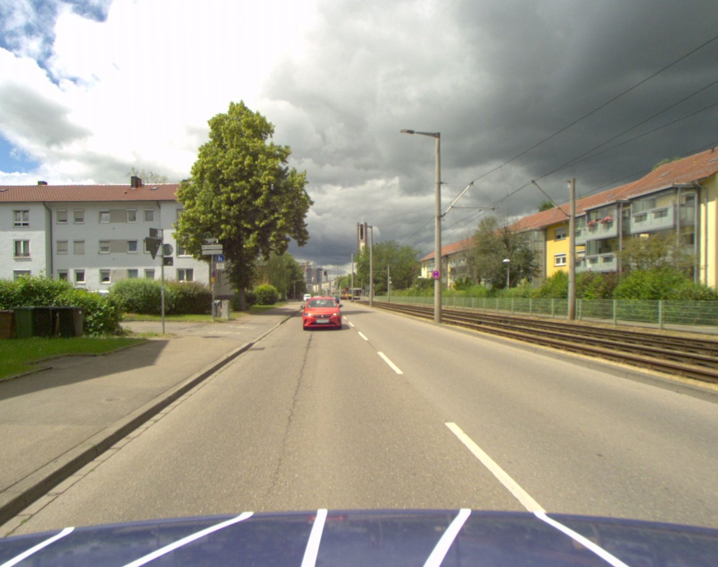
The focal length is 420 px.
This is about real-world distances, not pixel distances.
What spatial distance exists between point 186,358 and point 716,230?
105ft

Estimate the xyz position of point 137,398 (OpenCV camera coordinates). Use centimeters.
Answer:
(-349, 179, 625)

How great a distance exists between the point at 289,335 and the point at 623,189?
38.0m

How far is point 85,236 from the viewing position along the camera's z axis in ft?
114

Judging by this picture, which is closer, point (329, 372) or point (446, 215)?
point (329, 372)

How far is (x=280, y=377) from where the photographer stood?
8478 millimetres

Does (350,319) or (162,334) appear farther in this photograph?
(350,319)

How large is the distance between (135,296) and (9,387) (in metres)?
15.6

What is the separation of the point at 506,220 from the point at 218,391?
34494 millimetres

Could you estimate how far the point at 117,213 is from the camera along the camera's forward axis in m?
35.1

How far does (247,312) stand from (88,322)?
17.2m

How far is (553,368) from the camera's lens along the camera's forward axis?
916 cm

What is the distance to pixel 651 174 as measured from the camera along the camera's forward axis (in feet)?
123

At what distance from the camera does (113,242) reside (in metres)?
35.0

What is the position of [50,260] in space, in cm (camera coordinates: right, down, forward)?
(-2695, -199, 3455)

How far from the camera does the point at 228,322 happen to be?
21775 millimetres

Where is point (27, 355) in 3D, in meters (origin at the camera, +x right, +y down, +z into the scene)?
(-7.63, 1.65, 8.99)

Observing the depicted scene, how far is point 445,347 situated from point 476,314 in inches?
813

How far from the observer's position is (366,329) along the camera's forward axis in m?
19.6

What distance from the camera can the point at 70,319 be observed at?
37.5ft

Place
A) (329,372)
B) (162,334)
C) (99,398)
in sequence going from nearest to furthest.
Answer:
1. (99,398)
2. (329,372)
3. (162,334)

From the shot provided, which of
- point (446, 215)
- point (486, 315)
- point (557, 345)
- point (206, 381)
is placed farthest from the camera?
point (486, 315)
